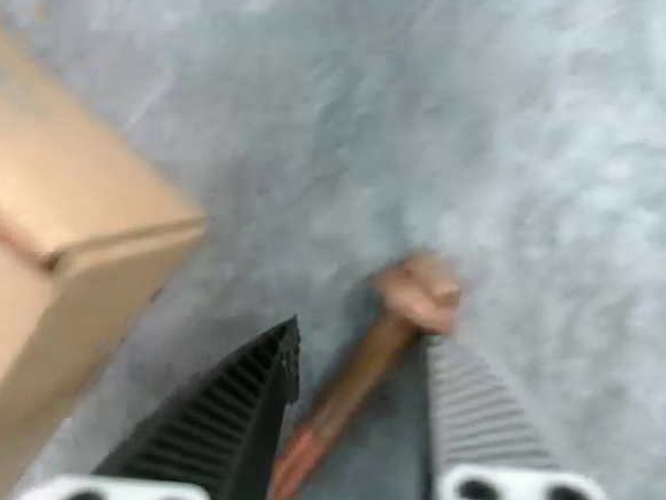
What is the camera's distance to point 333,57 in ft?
0.38

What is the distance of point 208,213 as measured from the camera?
0.13 metres

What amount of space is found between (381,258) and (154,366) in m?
0.07

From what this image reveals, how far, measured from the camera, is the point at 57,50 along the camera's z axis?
12.9 centimetres

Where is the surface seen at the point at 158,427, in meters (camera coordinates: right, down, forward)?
(-0.030, 0.031, 0.090)

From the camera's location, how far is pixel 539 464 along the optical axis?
0.266 feet

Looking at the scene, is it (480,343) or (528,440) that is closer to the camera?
(528,440)

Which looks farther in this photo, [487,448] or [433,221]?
[433,221]

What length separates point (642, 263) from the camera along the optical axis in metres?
0.11

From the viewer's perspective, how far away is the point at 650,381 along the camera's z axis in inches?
4.50

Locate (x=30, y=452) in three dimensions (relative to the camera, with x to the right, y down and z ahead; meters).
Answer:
(-0.084, 0.056, 0.144)

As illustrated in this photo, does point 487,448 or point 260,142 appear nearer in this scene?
point 487,448

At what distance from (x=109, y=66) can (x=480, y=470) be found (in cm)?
12.0

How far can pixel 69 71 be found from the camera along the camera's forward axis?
0.423 feet

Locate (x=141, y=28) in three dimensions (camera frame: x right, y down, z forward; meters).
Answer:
(-0.046, -0.053, 0.124)

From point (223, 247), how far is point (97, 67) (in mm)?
54

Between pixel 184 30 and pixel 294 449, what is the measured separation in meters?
0.10

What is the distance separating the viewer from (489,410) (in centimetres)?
9.3

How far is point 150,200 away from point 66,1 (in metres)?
0.06

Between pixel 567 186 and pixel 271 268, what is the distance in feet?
0.23

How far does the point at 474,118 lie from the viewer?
112 millimetres
